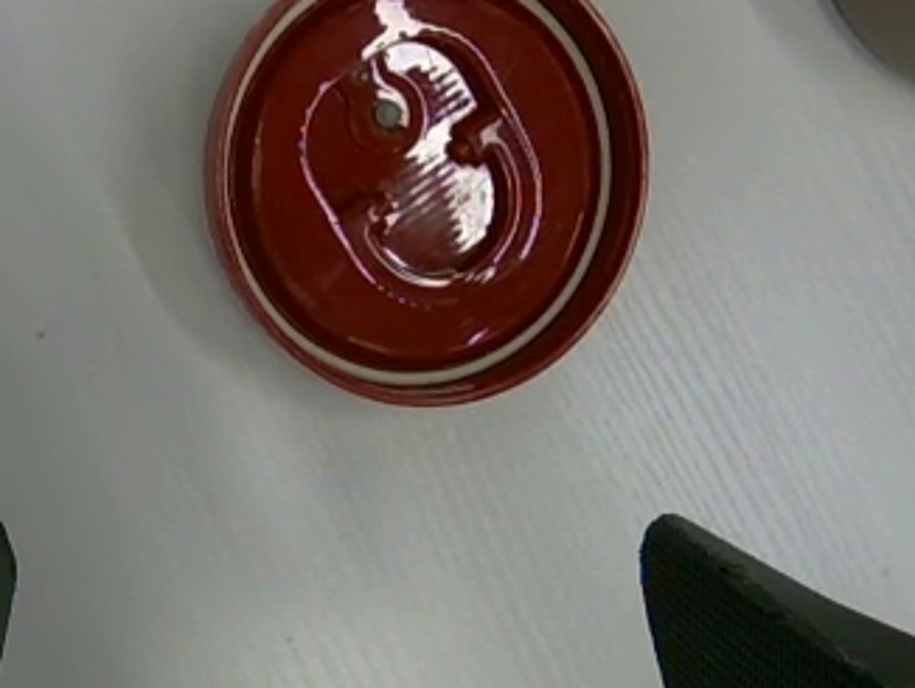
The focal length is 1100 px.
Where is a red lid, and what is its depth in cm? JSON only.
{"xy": [428, 136], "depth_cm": 28.1}
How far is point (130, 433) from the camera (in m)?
0.293
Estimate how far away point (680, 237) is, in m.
0.314
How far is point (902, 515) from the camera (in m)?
0.321
